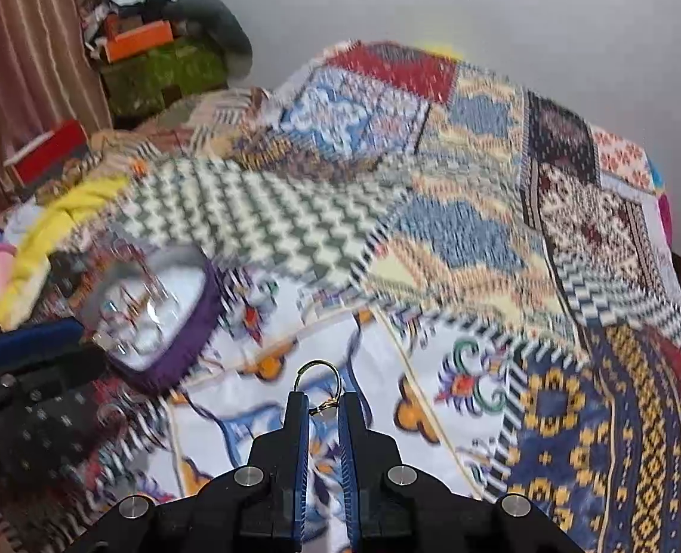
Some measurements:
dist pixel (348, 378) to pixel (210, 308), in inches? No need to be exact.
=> 4 in
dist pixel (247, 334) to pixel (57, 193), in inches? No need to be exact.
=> 31 in
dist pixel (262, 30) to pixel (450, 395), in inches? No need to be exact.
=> 68 in
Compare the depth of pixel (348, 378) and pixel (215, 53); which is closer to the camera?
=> pixel (348, 378)
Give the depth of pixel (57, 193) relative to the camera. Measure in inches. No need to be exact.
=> 26 in
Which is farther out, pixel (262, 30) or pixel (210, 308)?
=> pixel (262, 30)
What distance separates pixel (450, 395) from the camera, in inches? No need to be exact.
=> 8 in
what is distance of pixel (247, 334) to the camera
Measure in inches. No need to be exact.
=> 9 in
